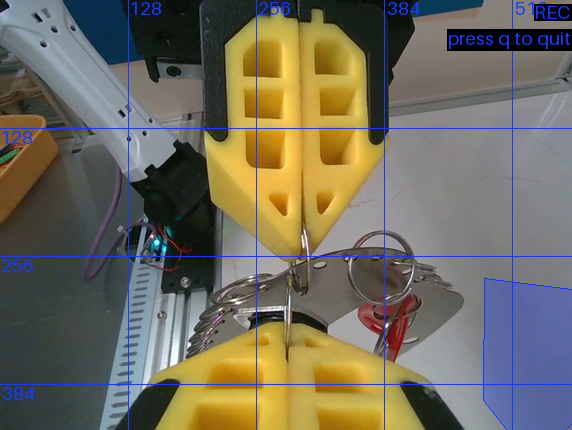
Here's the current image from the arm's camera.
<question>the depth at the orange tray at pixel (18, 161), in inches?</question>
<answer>22.9</answer>
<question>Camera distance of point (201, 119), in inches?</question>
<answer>27.9</answer>
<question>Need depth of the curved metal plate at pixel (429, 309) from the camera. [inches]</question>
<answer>4.5</answer>
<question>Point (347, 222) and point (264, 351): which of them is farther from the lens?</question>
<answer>point (347, 222)</answer>
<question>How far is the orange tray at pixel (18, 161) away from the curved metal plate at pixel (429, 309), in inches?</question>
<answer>27.1</answer>
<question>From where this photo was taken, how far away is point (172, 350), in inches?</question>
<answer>16.4</answer>
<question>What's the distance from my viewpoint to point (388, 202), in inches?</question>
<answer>20.6</answer>
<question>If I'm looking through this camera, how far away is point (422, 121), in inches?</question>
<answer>25.0</answer>
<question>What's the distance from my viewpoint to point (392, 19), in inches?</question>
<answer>5.1</answer>
